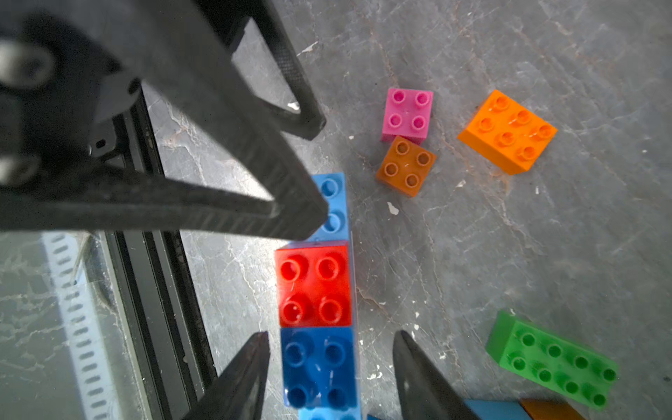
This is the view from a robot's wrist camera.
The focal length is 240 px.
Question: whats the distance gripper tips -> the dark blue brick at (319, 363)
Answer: 0.8 centimeters.

